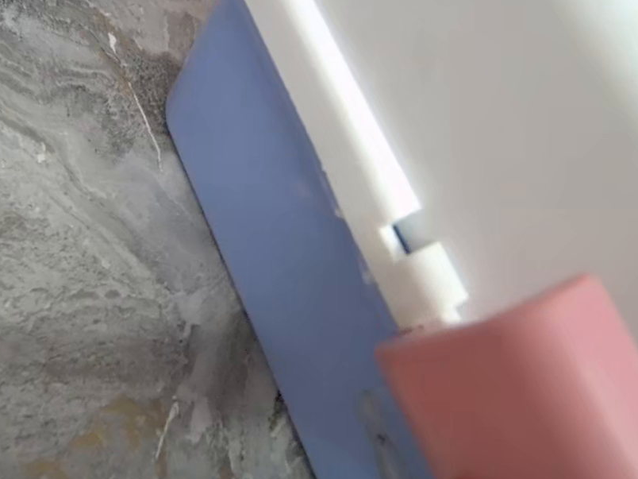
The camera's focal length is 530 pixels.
Seen from the camera, which is farther off, the surface at (416, 110) or the surface at (24, 76)?
=> The surface at (24, 76).
I need to know: is the surface at (327, 289) nearer the camera than the surface at (616, 87) is? Write 1 for yes and 0 for no.
=> 0
Distance of the surface at (16, 243) from the lens? A rough figure will do. Write numbers in words.
=> Fourteen centimetres.
How far off is the surface at (155, 224) from whoever took this picture? A rough figure will do. Write numbers in words.
=> Seventeen centimetres.
Could you estimate how far the surface at (535, 128) is from the camera? A rough figure will do. Write numbers in words.
=> Ten centimetres.
